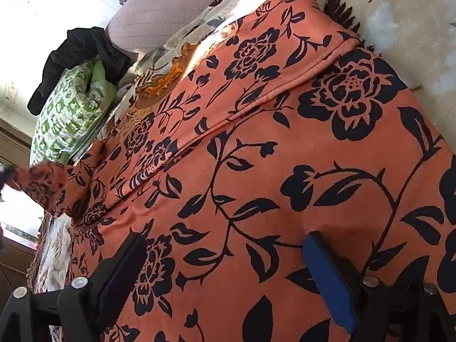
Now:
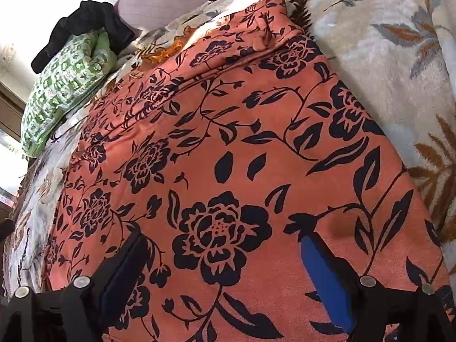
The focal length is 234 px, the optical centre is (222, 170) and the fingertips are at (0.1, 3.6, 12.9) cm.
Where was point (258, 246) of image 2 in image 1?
out of view
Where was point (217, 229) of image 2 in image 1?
out of view
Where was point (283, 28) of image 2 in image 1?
[328, 35]
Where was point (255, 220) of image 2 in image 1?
out of view
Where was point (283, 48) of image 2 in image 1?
[332, 70]
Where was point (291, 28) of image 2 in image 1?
[342, 37]
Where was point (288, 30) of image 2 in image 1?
[339, 40]
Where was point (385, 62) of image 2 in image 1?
out of view
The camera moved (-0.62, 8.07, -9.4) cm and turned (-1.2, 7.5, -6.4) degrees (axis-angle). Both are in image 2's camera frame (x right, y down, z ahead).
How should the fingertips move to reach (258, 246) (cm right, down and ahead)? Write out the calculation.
Match in image 1: out of view, so can't triangulate
Estimated depth ≈ 14.2 cm
Right of the camera ≈ 2.3 cm
Down from the camera ≈ 4.8 cm
From the fingertips = (right, down, depth) − fingertips = (2.3, 4.8, 14.2) − (0.1, 3.6, 12.9) = (2.2, 1.2, 1.3) cm
Between the fingers? maybe
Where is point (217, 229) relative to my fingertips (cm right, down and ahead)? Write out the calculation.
Match in image 1: out of view, so can't triangulate
Estimated depth ≈ 16.4 cm
Right of the camera ≈ -0.3 cm
Down from the camera ≈ 4.3 cm
From the fingertips = (right, down, depth) − fingertips = (-0.3, 4.3, 16.4) − (0.1, 3.6, 12.9) = (-0.4, 0.7, 3.5) cm
Between the fingers? no
